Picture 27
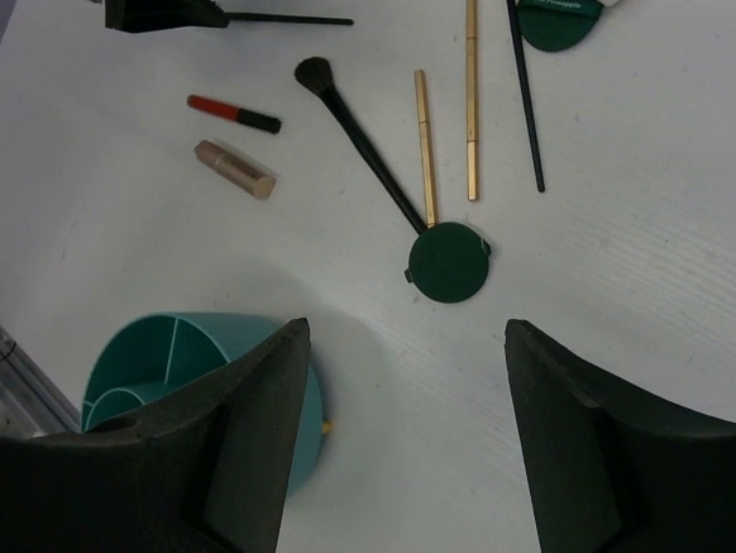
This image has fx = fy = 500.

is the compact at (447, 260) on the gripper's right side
yes
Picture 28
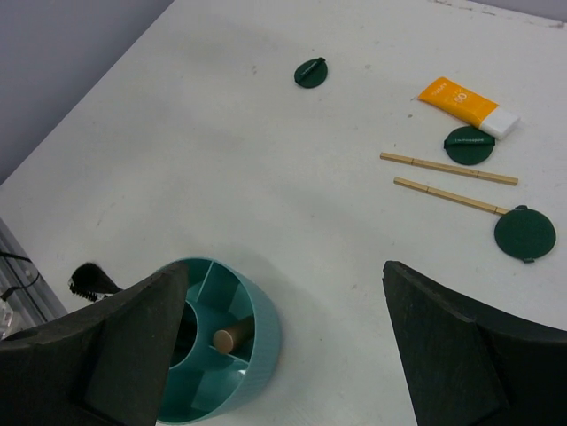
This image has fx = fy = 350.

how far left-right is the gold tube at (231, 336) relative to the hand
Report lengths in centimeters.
My estimate is 4.6cm to the left.
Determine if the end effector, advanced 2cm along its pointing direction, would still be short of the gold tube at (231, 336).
yes
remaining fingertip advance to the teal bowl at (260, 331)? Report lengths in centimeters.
About 5.0cm along the axis.
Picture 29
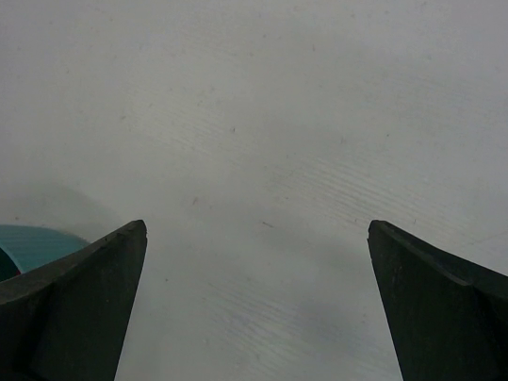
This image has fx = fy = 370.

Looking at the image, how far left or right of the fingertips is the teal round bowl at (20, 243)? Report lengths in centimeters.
Roughly 15.3cm to the left for the teal round bowl at (20, 243).
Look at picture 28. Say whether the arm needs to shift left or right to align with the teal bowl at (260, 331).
I'm going with left.
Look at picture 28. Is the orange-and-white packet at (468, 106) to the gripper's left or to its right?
From what I can see, right.
